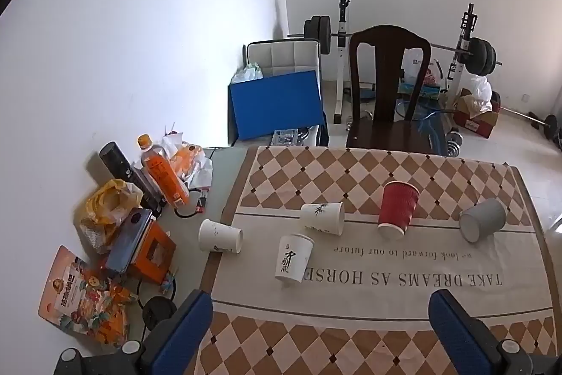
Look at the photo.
- Along the image's horizontal, which way should someone push the orange bottle @ <153, 159> to move it toward the red cup, left or right?
1. right 2. left
- 1. right
- In a horizontally flipped copy of this photo, which side of the orange bottle @ <153, 159> would the red cup be on: left or right?
1. right 2. left
- 2. left
